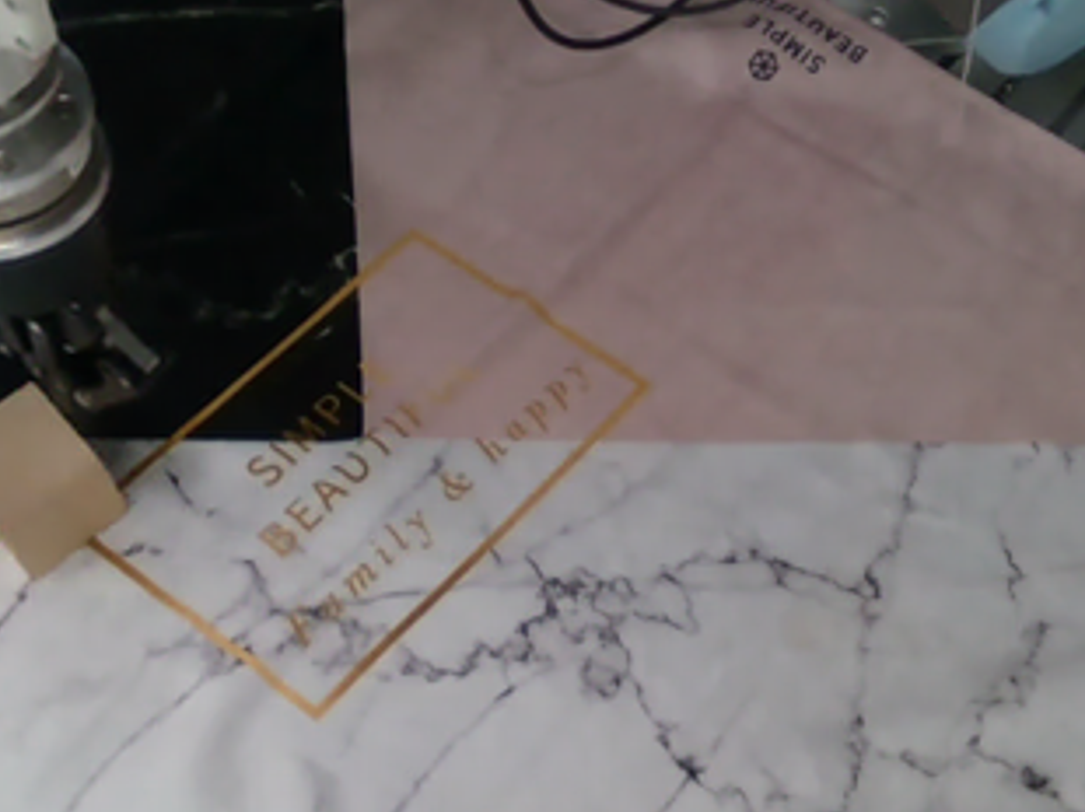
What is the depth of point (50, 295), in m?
0.659
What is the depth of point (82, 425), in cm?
77.4
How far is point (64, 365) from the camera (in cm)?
72.5
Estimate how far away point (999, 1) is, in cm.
86.2
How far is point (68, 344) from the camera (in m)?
0.699
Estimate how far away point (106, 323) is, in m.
0.689
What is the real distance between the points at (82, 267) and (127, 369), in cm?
5.1
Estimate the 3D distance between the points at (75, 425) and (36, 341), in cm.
8.9
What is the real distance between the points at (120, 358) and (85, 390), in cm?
3.9
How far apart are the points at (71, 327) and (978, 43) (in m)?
0.518
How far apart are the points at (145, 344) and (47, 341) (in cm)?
4.3
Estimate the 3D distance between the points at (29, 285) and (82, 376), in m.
0.093
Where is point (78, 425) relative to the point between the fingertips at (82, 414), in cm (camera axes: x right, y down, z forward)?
0.1, 0.5, -1.0
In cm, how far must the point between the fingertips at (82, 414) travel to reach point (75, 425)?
1.4
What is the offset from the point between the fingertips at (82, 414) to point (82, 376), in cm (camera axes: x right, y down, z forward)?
1.4, -1.7, -5.1
